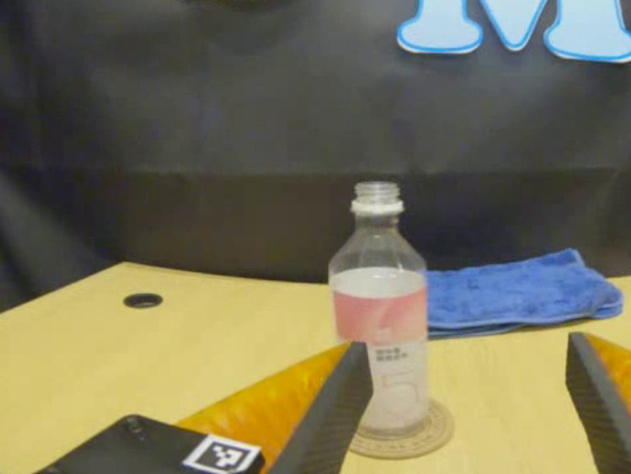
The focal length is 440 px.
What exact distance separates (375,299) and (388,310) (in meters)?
0.01

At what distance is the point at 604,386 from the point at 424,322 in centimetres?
18.3

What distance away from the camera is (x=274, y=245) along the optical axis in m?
0.65

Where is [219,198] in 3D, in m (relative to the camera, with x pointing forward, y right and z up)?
(0.648, -0.150, 0.061)

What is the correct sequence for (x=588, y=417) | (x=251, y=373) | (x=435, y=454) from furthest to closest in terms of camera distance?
1. (x=251, y=373)
2. (x=435, y=454)
3. (x=588, y=417)

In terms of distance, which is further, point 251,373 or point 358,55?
point 358,55

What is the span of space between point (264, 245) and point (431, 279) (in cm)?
25.4

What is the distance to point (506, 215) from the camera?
1.818ft

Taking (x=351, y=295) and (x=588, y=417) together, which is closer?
(x=588, y=417)

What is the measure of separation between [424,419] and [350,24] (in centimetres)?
55.1

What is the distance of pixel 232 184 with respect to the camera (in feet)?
2.09

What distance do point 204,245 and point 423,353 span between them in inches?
18.82

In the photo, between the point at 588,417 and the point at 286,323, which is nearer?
the point at 588,417

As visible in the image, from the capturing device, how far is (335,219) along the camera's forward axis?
2.028ft

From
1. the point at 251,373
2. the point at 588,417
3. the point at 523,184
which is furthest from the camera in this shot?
the point at 523,184

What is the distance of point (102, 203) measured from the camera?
709 mm

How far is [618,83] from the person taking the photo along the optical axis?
1.536 feet

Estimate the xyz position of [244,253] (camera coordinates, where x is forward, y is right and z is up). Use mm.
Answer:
(667, -112, -31)

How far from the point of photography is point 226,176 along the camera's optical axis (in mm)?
635

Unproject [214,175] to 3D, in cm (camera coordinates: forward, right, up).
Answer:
(63.7, -15.8, 9.8)

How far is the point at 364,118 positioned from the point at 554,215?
317 millimetres

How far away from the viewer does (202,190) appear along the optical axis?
2.135 ft

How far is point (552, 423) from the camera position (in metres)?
0.27
